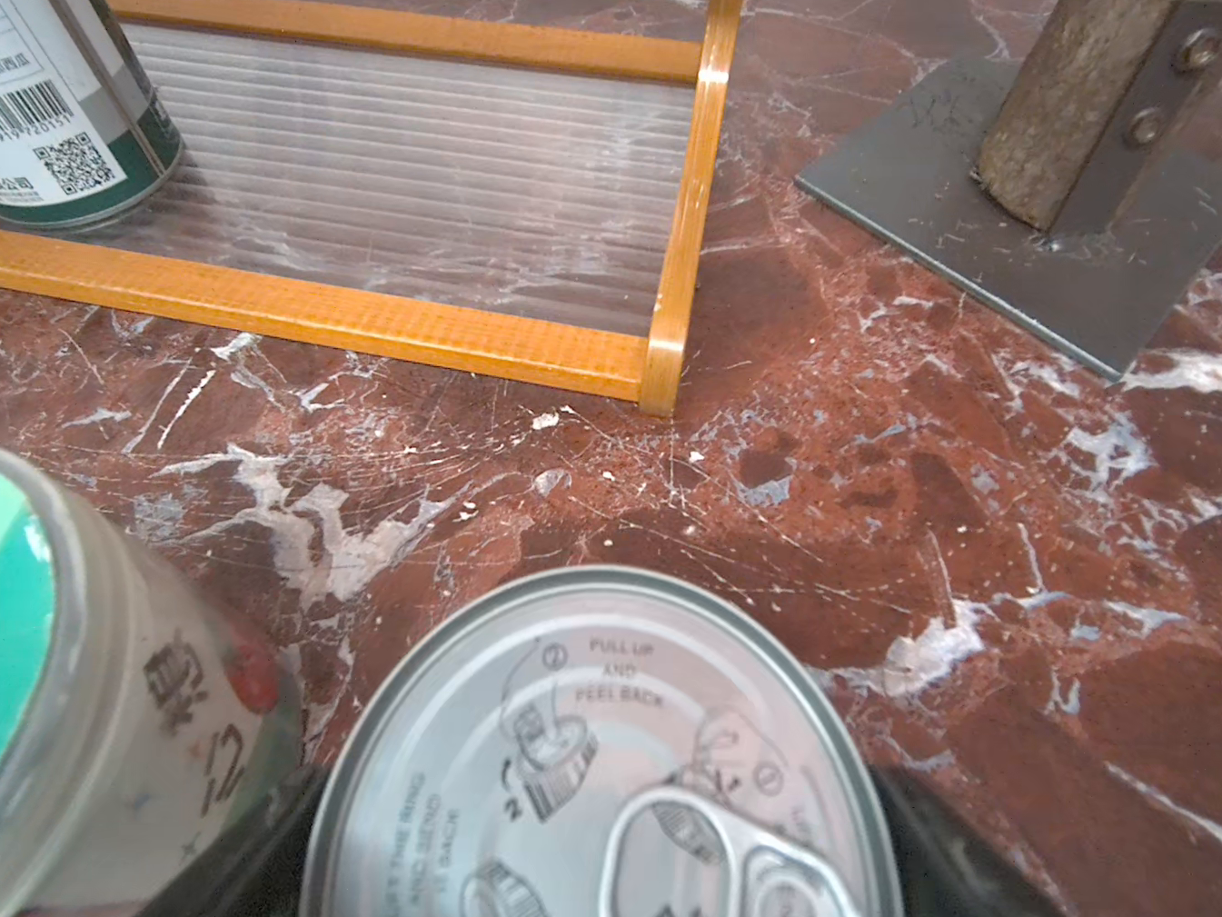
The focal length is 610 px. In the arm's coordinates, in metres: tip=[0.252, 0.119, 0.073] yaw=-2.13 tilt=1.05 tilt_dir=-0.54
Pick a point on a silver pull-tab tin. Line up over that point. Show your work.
Silver pull-tab tin: pixel (592, 789)
Going straight down, the gripper lands at: (599, 791)
Gap right in the image ≈ -0.001 m
Gap up in the image ≈ -0.001 m
Image right, in the arm's axes = (cos(yaw), sin(yaw)) = (cos(-2.13), sin(-2.13)) = (-0.531, -0.848)
Image up, in the arm's axes = (-sin(yaw), cos(yaw)) = (0.848, -0.531)
Move = gap right × image right + gap up × image up = -0.001 × (-0.531, -0.848) + (-0.001) × (0.848, -0.531) = (0.000, 0.001) m
Target = tip + move = (0.252, 0.119) + (0.000, 0.001) = (0.252, 0.120) m
Distance to move = √(0.000² + 0.001²) = 0.001 m
Lined up before moving (within 0.02 m)? 0.001 < 0.02, so yes
